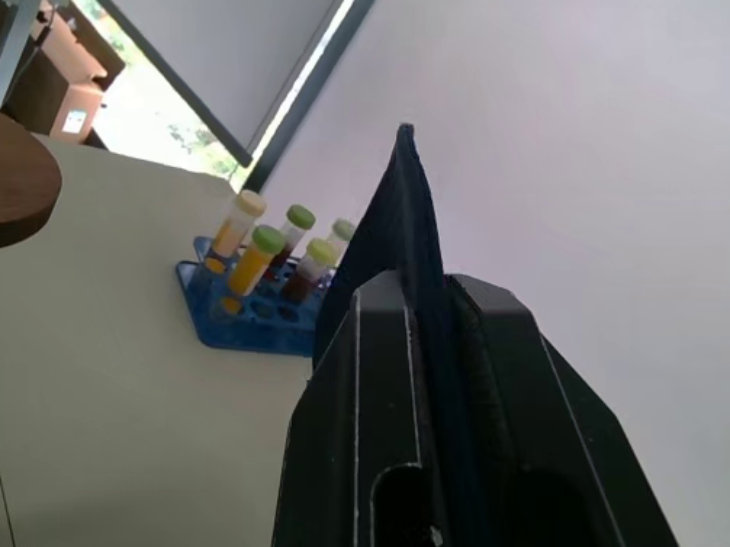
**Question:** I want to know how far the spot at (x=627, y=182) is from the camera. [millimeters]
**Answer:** That's 682 millimeters.

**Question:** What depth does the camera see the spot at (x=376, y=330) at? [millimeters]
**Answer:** 73 millimeters.

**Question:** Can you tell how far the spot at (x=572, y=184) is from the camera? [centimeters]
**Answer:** Maybe 72 centimeters.

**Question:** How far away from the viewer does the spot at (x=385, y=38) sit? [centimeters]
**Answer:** Depth: 90 centimeters.

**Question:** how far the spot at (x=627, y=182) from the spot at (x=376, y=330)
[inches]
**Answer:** 27 inches or so.

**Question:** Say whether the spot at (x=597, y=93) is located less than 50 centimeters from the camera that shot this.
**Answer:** No.

